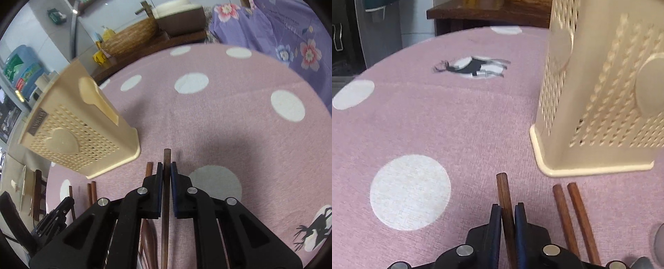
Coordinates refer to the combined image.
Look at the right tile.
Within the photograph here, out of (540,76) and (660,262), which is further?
(540,76)

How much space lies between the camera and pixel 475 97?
24.1 centimetres

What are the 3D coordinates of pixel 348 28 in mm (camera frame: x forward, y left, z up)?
(485, 467, 344)

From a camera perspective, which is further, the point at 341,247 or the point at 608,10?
the point at 341,247

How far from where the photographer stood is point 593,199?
0.507 feet

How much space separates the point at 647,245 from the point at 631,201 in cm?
4.3

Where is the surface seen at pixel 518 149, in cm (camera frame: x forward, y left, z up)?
(18.9, -1.8, -1.3)

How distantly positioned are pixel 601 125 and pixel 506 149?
0.086 metres

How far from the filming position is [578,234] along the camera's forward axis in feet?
0.440

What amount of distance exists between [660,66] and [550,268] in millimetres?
121

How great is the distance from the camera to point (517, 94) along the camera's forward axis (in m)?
0.251

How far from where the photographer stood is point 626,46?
88 millimetres

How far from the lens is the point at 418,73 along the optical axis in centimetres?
28.0

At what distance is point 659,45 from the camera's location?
0.084 m

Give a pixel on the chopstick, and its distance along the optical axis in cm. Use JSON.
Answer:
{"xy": [507, 228], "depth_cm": 12.1}

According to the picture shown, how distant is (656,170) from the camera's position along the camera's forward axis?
178 mm

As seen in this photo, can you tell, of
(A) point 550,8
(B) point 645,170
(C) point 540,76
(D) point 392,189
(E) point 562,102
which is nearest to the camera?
(E) point 562,102

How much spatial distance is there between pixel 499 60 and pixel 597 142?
0.221m
